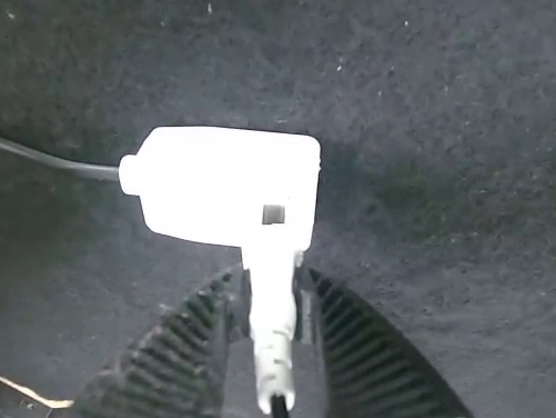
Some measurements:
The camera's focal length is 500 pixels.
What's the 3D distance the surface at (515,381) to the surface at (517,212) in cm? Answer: 8.1 cm.
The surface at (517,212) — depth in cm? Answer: 14.6 cm.
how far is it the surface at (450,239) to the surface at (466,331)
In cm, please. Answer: 4.3 cm.
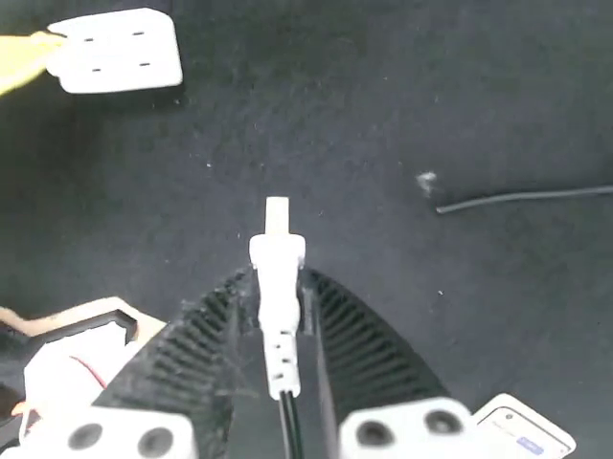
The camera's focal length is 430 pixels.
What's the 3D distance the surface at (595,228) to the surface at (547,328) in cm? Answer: 6.7 cm.
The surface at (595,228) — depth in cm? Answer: 23.8 cm.
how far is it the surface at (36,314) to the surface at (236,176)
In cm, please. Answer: 14.3 cm.
